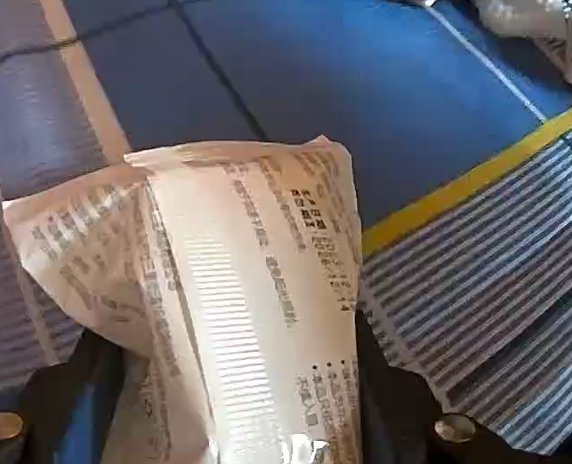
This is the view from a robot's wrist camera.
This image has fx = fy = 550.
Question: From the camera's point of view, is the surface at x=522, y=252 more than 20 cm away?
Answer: nope

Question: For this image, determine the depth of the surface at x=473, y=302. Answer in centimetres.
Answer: 14.7 cm

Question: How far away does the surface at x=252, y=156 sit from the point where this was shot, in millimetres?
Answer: 108 mm

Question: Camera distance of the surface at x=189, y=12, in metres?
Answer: 0.184 m

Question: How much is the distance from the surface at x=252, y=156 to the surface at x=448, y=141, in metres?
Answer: 0.089 m

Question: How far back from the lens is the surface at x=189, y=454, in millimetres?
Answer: 85 mm

